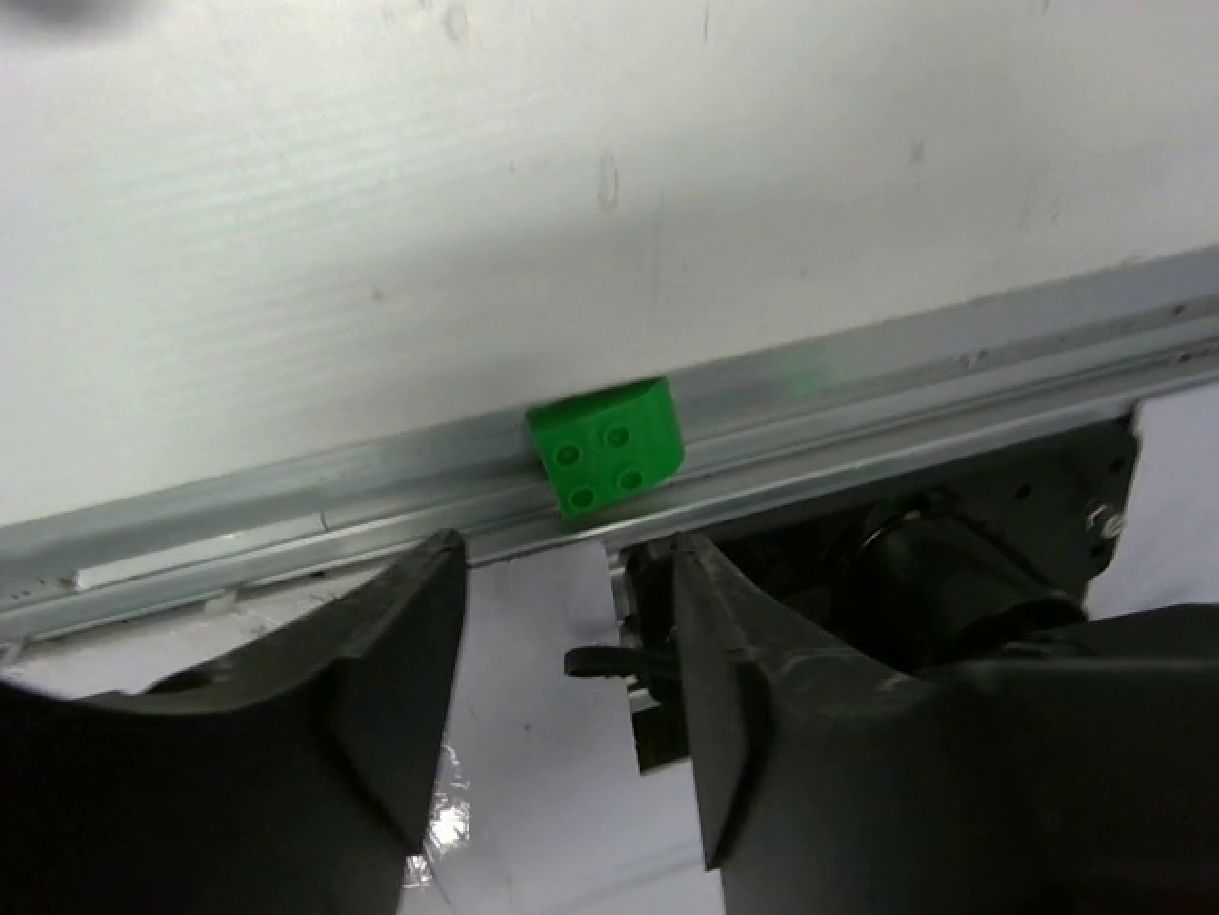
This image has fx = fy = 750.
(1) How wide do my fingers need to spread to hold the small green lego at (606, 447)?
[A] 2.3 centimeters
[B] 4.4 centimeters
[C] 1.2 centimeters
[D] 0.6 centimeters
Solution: B
